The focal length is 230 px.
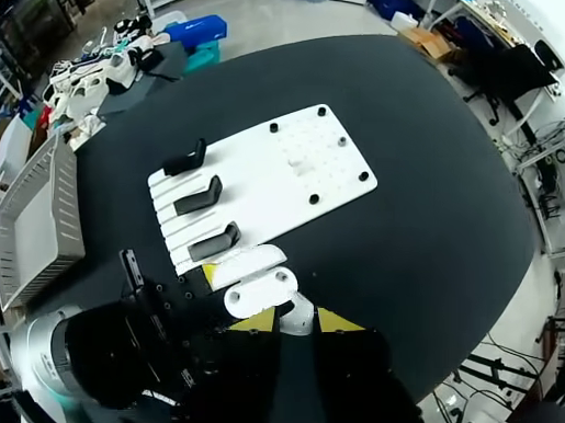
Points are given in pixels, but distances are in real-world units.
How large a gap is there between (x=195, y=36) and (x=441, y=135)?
124.5cm

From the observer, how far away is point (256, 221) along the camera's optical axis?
29.0 centimetres

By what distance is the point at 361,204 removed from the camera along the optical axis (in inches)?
12.12

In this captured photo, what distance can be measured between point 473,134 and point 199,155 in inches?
21.45

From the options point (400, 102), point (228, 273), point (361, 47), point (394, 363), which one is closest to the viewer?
point (228, 273)

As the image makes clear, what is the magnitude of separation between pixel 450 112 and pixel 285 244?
453 mm

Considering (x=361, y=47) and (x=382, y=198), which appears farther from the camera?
(x=361, y=47)

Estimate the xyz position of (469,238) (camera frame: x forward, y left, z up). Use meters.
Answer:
(0.302, -0.320, -0.043)

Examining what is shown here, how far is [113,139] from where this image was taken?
330 millimetres

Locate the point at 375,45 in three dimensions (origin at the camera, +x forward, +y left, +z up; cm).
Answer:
(41.7, -21.4, 40.5)

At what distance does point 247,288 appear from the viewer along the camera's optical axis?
0.141m

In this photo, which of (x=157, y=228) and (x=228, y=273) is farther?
(x=157, y=228)

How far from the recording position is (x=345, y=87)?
36.6 cm

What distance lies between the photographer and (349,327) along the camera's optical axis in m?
0.086

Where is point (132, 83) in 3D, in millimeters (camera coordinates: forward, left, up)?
(529, 475, 402)

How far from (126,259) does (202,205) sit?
5.25 inches

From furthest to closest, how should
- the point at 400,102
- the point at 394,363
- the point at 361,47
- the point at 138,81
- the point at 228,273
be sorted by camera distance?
the point at 138,81, the point at 361,47, the point at 400,102, the point at 394,363, the point at 228,273

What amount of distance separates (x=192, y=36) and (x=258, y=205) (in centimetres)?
120.2

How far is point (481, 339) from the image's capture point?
254 millimetres

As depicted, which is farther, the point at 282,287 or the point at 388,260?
the point at 388,260

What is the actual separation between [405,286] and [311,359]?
0.165 meters

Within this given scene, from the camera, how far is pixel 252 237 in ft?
0.936

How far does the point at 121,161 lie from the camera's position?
12.49 inches
